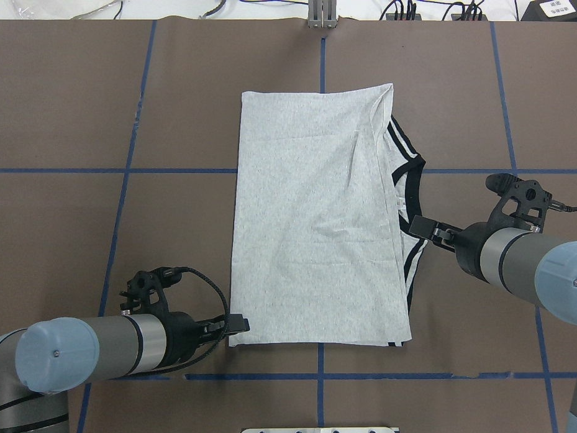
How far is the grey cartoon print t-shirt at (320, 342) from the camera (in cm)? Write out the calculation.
Edge pixels: (229, 345), (411, 338)
Actual size ≈ 32.1 cm
Apparent size = √((411 − 229)² + (345 − 338)²) = 182 px
Focal length ≈ 430 px
Depth = focal length × actual size / apparent size = 430 × 32.1 / 182 = 75.8 cm
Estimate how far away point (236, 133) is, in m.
0.930
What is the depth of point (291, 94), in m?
0.940
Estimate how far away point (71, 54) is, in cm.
99.7
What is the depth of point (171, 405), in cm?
73.7
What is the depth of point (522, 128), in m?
0.937
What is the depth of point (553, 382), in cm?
75.9
